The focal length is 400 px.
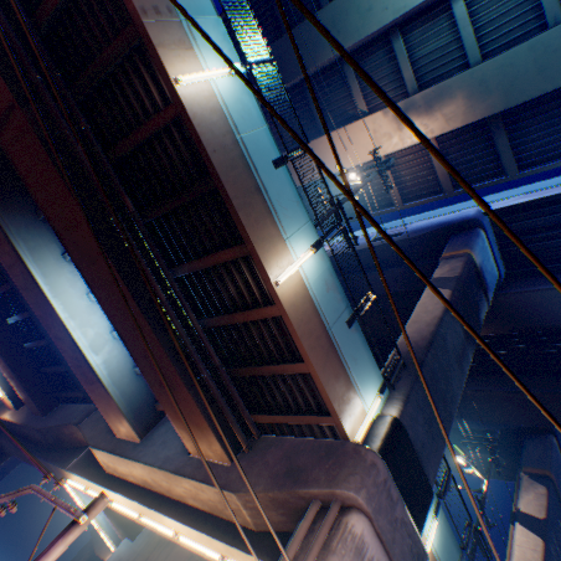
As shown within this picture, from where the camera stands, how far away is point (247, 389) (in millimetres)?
12595

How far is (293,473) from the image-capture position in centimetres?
1072

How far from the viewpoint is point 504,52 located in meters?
16.3

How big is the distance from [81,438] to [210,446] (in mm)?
12074

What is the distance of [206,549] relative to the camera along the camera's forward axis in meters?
12.6

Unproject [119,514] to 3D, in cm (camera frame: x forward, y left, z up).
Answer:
(2545, 1035, -1491)

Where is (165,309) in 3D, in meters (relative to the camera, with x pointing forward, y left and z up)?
(10.88, 3.21, -0.79)

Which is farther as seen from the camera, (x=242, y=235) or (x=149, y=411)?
(x=149, y=411)

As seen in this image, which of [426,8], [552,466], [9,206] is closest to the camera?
[9,206]

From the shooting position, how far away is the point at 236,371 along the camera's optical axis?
12.0 metres

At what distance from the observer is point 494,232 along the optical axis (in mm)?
22660

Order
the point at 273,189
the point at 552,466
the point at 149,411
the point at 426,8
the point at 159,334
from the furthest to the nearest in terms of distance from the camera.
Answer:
1. the point at 552,466
2. the point at 426,8
3. the point at 149,411
4. the point at 159,334
5. the point at 273,189

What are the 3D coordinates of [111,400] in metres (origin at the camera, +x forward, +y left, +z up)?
(15.39, 6.68, -4.66)

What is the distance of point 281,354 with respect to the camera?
37.1 ft

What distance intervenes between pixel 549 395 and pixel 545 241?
9.04 m

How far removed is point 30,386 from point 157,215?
18.4 m

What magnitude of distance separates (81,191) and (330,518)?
9979mm

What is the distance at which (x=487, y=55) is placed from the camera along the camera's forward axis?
1768 centimetres

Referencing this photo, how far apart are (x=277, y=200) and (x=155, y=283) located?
3.99 metres

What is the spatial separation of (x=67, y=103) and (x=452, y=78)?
15606 millimetres

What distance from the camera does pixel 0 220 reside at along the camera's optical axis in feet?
42.7

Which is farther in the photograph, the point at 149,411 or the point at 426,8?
the point at 426,8

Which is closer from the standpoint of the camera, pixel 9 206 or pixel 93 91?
pixel 93 91
